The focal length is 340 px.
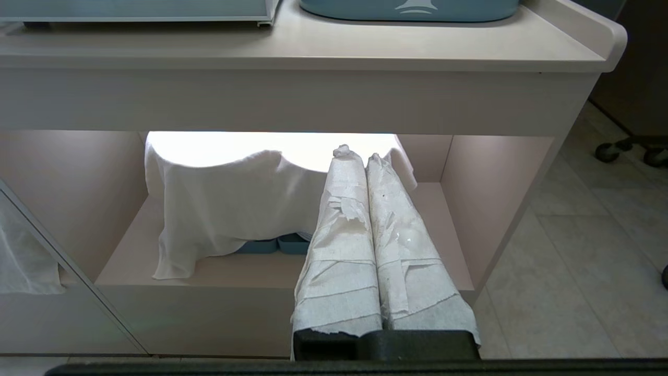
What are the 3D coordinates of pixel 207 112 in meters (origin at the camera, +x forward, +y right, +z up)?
(0.426, -0.161, 0.096)

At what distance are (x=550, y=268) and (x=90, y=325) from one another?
1.457 metres

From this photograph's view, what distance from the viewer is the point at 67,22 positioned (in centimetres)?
43.9

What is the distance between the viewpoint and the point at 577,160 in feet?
5.429

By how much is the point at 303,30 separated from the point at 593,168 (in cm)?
174.5

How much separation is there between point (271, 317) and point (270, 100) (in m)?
0.571

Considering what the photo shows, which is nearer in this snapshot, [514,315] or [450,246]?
[450,246]

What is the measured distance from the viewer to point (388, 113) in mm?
429

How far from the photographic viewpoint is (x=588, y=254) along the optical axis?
1.290 m

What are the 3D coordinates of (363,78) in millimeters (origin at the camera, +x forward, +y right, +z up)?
(394, 32, 128)

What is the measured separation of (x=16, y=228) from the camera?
0.687 meters

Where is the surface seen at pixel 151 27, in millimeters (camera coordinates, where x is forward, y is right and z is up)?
(433, -237, 207)

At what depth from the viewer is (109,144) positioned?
75.5 cm

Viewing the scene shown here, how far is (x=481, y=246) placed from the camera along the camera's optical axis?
684mm

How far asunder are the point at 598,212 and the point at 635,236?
0.485ft

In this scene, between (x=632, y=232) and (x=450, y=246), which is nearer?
(x=450, y=246)

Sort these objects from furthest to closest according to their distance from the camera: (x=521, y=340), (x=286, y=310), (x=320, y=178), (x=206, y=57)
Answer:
1. (x=521, y=340)
2. (x=286, y=310)
3. (x=320, y=178)
4. (x=206, y=57)

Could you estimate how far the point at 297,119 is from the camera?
43.4 cm

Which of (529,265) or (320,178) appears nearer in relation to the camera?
(320,178)

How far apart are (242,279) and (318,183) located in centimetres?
28.5

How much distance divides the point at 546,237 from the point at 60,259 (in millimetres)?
1528

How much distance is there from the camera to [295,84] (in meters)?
0.399

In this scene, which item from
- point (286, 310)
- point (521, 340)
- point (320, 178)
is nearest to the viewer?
point (320, 178)
